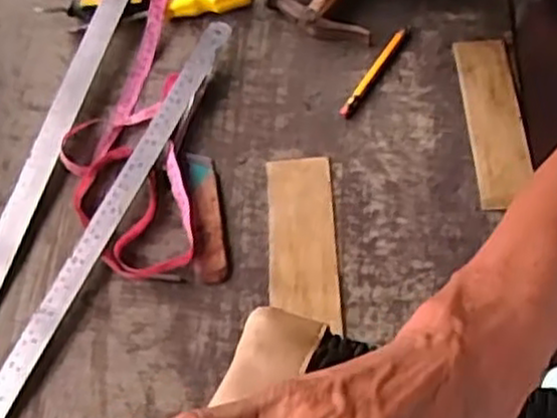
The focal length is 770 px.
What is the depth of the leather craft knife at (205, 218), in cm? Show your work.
Edges: (202, 155), (212, 284)
Actual span across the line of sight ~ 12.1 cm
Span in pixels = sqrt((212 - 202)**2 + (284 - 155)**2) = 129 px
Distance from the camera = focal length * actual span / span in pixels = 770 * 12.1 / 129 = 72.2 cm
